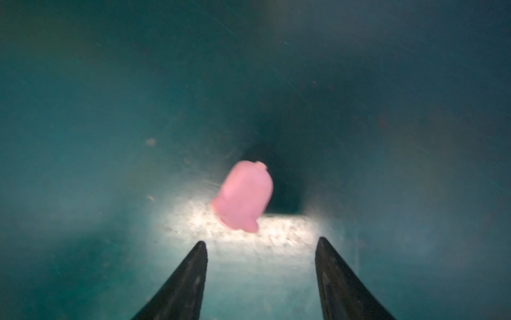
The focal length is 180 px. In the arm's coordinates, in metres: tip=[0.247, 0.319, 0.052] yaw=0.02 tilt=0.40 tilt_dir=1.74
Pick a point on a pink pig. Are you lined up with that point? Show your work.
Pink pig: pixel (252, 199)
Going straight down, the gripper lands at: (257, 227)
Gap right in the image: about -0.003 m
Gap up in the image: about 0.019 m
Image right, in the arm's axes = (cos(yaw), sin(yaw)) = (cos(0.02), sin(0.02)) = (1.000, 0.020)
Image up, in the arm's axes = (-sin(yaw), cos(yaw)) = (-0.020, 1.000)
Move = gap right * image right + gap up * image up = -0.003 * (1.000, 0.020) + 0.019 * (-0.020, 1.000) = (-0.003, 0.019) m
Target = tip + move = (0.247, 0.319) + (-0.003, 0.019) = (0.244, 0.338) m
Length of the move = sqrt((-0.003)^2 + 0.019^2) = 0.019 m
Lined up (within 0.02 m)? 0.019 < 0.02, so yes
